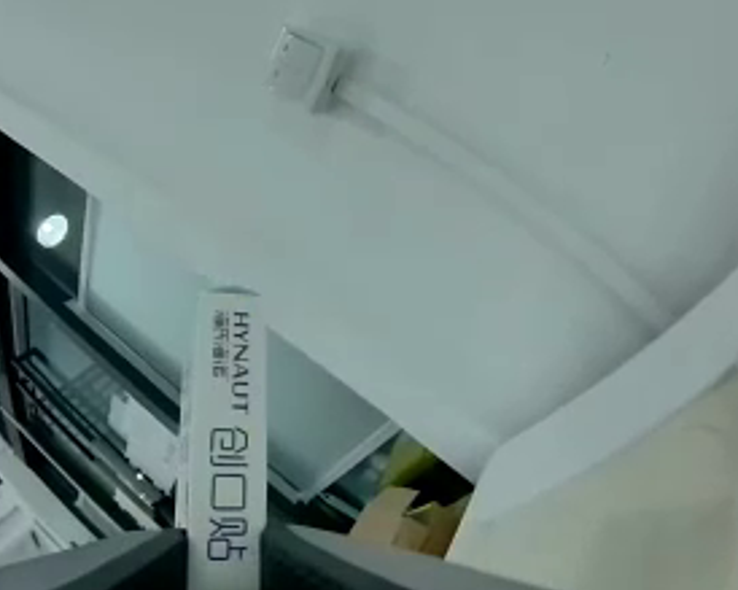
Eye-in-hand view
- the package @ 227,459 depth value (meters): 0.098
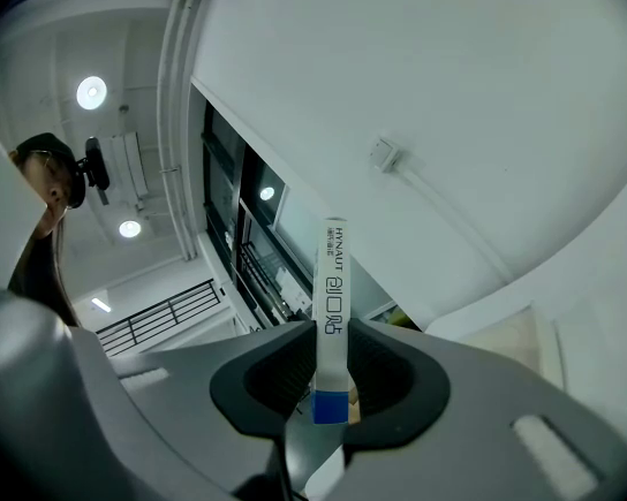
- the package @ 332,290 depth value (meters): 0.109
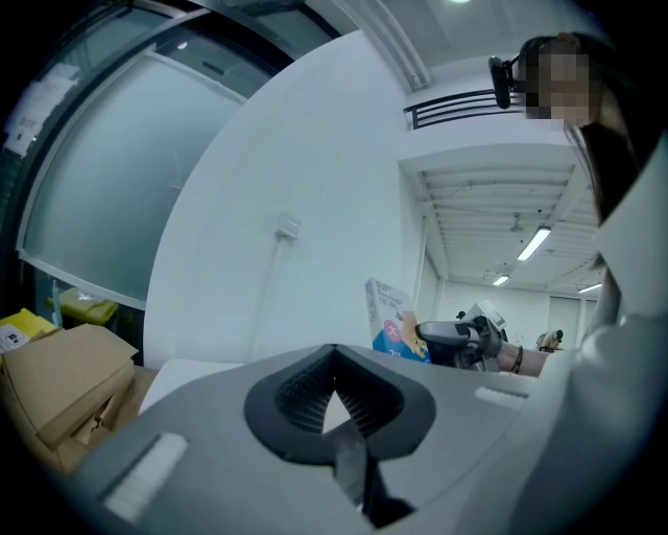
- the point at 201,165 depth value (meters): 0.323
